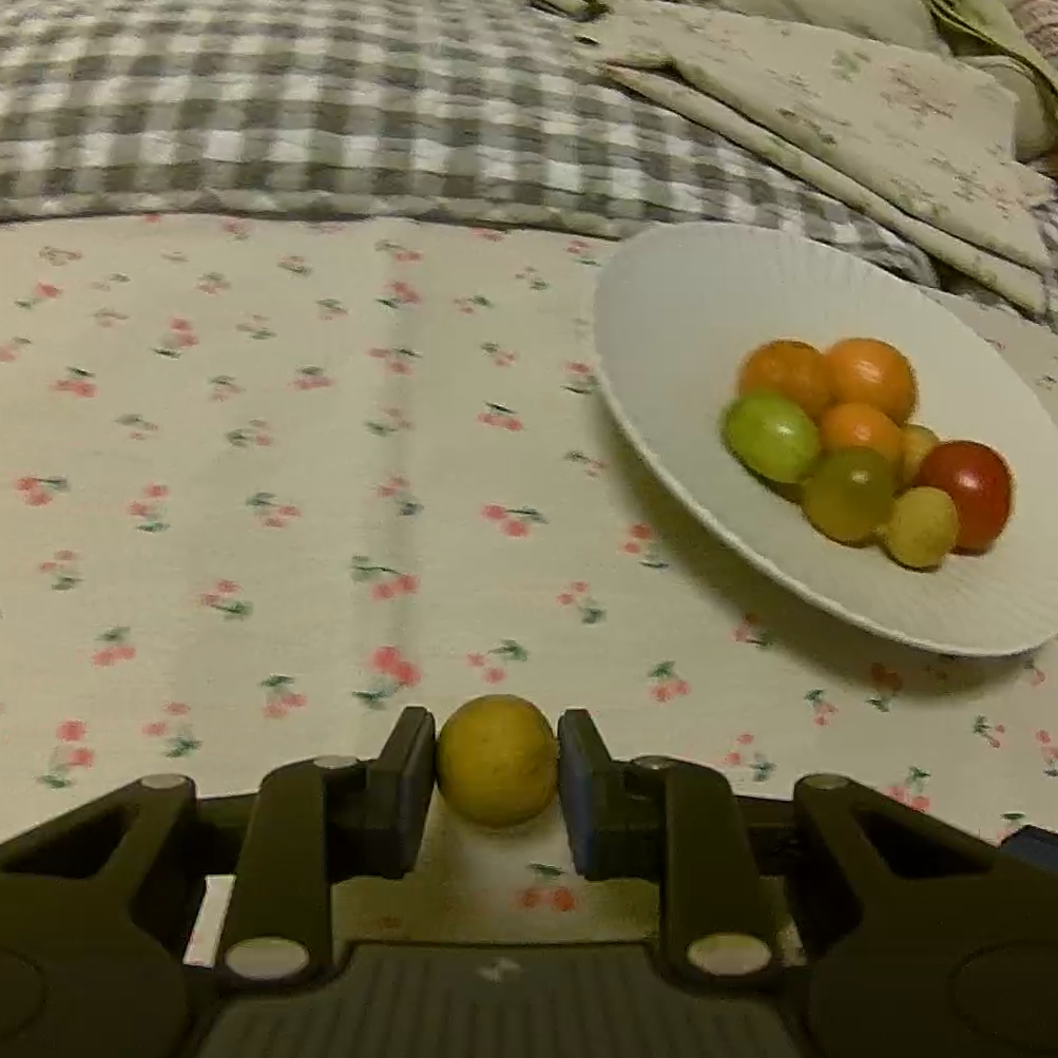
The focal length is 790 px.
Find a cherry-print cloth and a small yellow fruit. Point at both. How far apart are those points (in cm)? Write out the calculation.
Cherry-print cloth: at (30, 516), depth ~ 21.0 cm
Small yellow fruit: at (498, 754), depth ~ 14.1 cm
Difference in the image plane ~ 15.0 cm
Depth difference = 21.0 - 14.1 = 6.9 cm
Straight-line distance = sqrt(difference in the image plane**2 + depth difference**2) = sqrt(15.0**2 + 6.9**2) = 16.5 cm
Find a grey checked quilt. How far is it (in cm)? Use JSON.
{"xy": [135, 69], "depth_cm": 29.5}
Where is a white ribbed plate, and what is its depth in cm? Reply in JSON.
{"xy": [686, 297], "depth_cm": 28.8}
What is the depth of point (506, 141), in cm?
32.9
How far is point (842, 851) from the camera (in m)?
0.075
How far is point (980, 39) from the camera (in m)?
0.452
